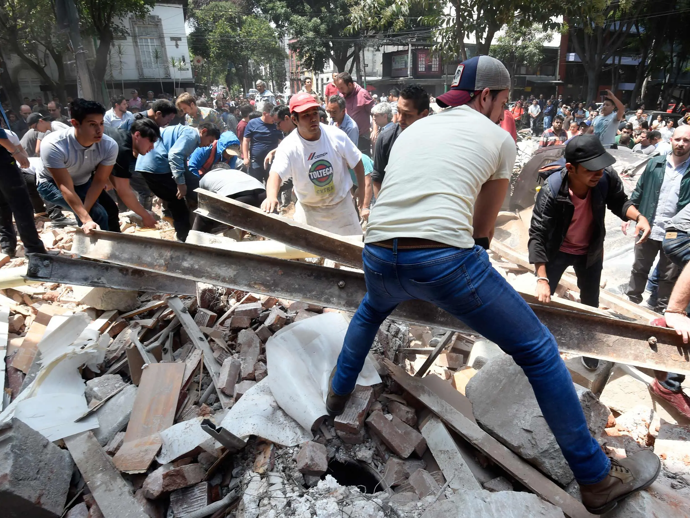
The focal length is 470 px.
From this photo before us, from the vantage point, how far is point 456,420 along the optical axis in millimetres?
2318

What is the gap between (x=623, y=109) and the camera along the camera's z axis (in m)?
7.87

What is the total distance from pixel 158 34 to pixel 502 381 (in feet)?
145

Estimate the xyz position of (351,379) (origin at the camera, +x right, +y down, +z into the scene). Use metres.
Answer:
(0.03, 0.58, 2.24)

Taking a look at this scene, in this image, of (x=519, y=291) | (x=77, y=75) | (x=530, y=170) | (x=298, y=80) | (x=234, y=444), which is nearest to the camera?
(x=234, y=444)

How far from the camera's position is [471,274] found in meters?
1.71

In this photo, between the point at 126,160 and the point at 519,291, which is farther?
the point at 126,160

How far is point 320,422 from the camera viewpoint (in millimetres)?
2391

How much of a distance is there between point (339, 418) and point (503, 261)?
3700 millimetres

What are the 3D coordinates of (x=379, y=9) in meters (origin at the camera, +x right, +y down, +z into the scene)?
(0.92, -6.46, 12.02)

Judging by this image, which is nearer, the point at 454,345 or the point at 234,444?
the point at 234,444

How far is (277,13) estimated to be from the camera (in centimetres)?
3470

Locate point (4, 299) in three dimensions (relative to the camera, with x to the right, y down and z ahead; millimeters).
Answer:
(-2920, 348, 4300)

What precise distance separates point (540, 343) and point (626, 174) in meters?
9.92

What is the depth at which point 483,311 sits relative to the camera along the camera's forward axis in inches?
67.9

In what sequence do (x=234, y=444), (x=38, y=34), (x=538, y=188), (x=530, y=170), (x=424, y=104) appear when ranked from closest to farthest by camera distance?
(x=234, y=444) → (x=424, y=104) → (x=538, y=188) → (x=530, y=170) → (x=38, y=34)

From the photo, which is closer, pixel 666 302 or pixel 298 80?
pixel 666 302

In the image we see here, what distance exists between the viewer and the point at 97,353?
3.20m

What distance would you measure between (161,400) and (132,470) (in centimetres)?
43

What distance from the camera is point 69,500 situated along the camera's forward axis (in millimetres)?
2346

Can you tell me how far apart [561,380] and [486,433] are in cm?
67

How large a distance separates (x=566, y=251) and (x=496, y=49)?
34726 millimetres

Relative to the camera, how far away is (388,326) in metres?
3.22
